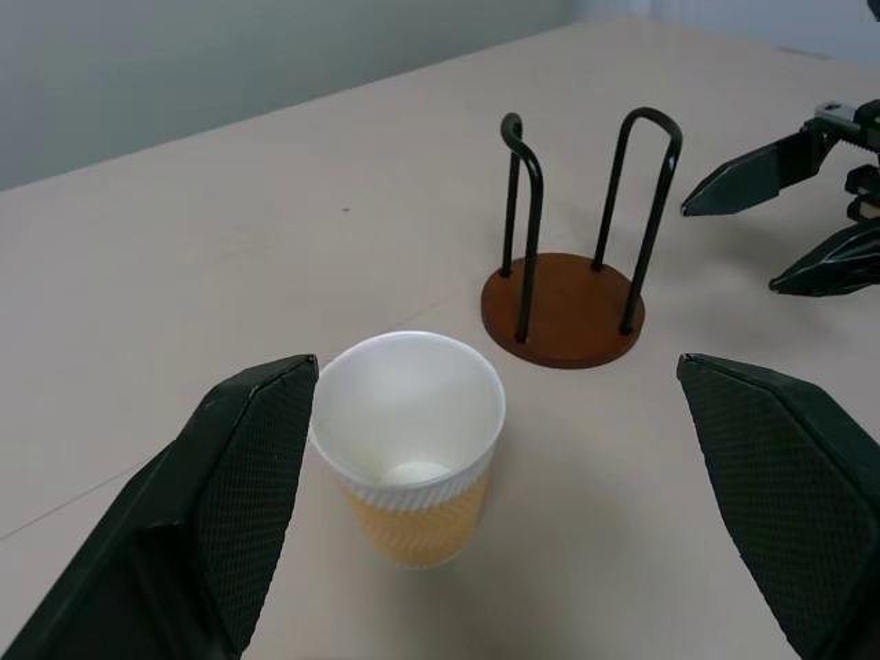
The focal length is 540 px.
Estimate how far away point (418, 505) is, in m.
0.18
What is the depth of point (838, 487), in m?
0.06
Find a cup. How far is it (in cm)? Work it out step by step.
Pixel: (407, 409)
Opposite edges: (373, 544), (428, 333)
Span in the image = sqrt((428 - 373)^2 + (544 - 333)^2) = 218 px
True span: about 9.1 cm
Depth = focal length * true span / span in the image = 540 * 9.1 / 218 = 22.5 cm
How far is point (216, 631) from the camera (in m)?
0.07
